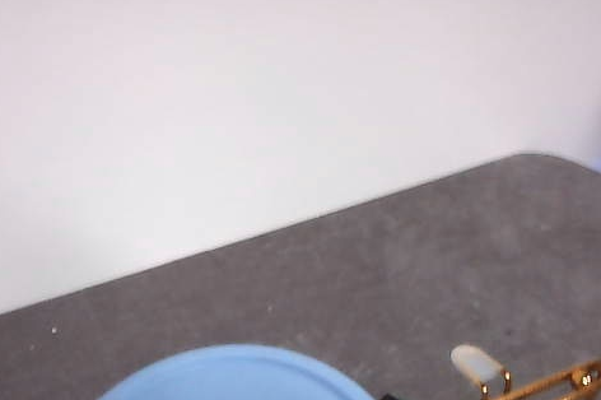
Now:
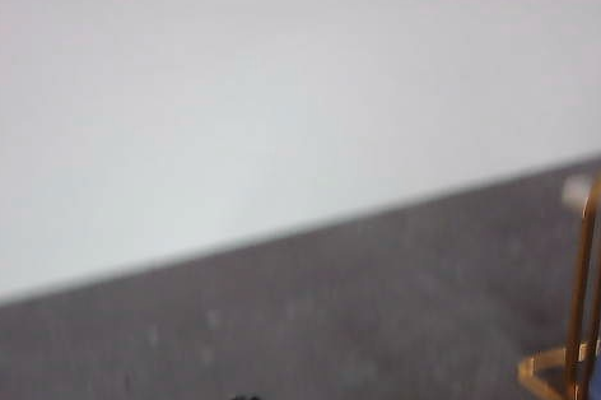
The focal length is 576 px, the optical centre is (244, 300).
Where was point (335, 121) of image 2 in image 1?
[20, 194]
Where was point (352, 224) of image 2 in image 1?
[58, 319]
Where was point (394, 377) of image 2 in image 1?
out of view
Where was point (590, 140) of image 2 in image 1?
[337, 199]
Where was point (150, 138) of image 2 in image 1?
out of view
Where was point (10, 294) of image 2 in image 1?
out of view
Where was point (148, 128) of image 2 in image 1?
out of view
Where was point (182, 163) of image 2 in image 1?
out of view
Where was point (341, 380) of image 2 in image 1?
out of view
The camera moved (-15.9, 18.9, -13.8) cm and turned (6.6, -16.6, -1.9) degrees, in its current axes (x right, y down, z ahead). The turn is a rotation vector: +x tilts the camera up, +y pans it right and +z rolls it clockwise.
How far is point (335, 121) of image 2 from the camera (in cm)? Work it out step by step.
In image 1: (20, 194)
Lens distortion: small
With the camera's turn undone = (20, 194) rotated by (-6.6, 16.6, 1.9) degrees = (201, 262)
Disparity in y = 262 - 121 = 141 px
Pixels from centre = 262 - 300 = -38 px
Depth = (focal length × move down - pixels from centre × move ahead) / disparity = (576 × 18.9 - (-38) × (-13.8)) / 141 = (10886.4 - 524.4) / 141 = 10362 / 141 = 73.5 cm
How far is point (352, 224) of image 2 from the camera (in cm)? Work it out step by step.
In image 1: (58, 319)
Lens distortion: small
With the camera's turn undone = (58, 319) rotated by (-6.6, 16.6, 1.9) degrees = (229, 381)
Disparity in y = 381 - 224 = 157 px
Pixels from centre = 381 - 300 = 81 px
Depth = (focal length × move down - pixels from centre × move ahead) / disparity = (576 × 18.9 - 81 × (-13.8)) / 157 = (10886.4 - (-1117.8)) / 157 = 12004.2 / 157 = 76.5 cm
